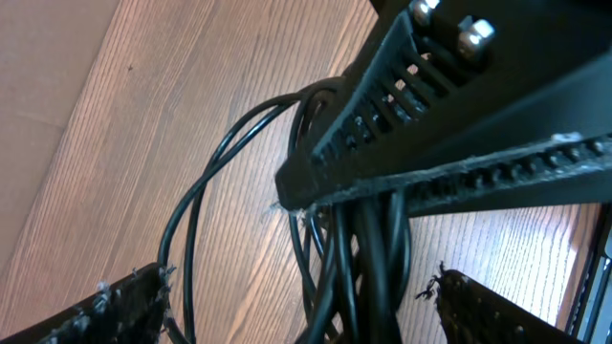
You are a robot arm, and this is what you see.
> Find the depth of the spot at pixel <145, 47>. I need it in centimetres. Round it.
49 centimetres
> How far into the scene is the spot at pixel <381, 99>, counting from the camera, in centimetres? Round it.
8 centimetres
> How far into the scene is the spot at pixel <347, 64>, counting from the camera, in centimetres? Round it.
43 centimetres
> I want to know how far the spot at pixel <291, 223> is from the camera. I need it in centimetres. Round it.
42 centimetres
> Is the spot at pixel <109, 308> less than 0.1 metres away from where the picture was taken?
Yep
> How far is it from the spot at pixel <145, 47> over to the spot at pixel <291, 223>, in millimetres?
364 millimetres
